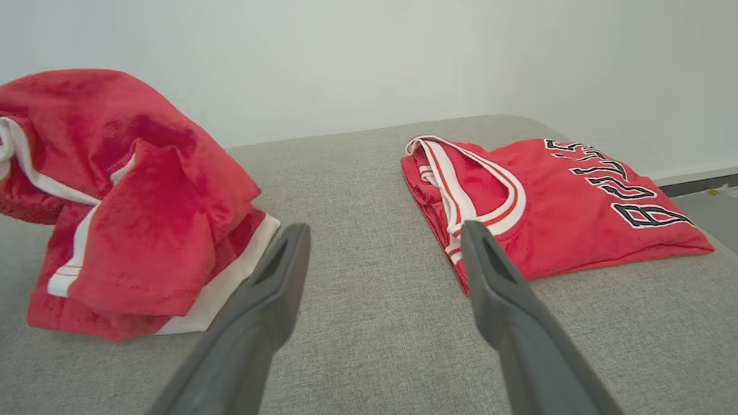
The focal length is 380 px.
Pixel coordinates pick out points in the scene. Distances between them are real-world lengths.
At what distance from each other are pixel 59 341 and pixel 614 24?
0.844 meters

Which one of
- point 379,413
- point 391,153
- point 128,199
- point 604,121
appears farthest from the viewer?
point 604,121

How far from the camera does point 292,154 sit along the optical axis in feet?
1.447

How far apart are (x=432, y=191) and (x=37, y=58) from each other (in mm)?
644

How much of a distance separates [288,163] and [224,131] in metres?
0.301

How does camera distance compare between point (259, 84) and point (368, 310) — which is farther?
point (259, 84)

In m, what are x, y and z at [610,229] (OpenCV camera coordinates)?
(0.172, 0.015, 0.250)

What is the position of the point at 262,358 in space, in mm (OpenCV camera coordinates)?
(-21, 30, 75)

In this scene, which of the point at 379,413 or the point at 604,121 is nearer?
the point at 379,413

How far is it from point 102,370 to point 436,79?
603 mm

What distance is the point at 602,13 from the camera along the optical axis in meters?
0.618

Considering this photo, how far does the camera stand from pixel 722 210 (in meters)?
0.768

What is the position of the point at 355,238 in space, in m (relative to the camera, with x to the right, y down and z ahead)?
(-0.010, 0.024, 0.288)

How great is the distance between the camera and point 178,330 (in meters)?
0.231

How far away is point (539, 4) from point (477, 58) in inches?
5.07

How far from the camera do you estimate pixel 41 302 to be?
22.3cm

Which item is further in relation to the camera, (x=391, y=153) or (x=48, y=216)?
(x=391, y=153)

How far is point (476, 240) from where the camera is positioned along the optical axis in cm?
9.6

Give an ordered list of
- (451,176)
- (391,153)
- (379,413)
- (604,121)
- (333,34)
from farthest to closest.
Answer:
(604,121), (333,34), (391,153), (451,176), (379,413)

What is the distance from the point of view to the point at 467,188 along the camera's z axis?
0.296 metres

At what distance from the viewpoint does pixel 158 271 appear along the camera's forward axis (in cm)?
20.3

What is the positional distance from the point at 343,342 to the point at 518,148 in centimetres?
24.9

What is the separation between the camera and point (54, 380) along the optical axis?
0.215 m
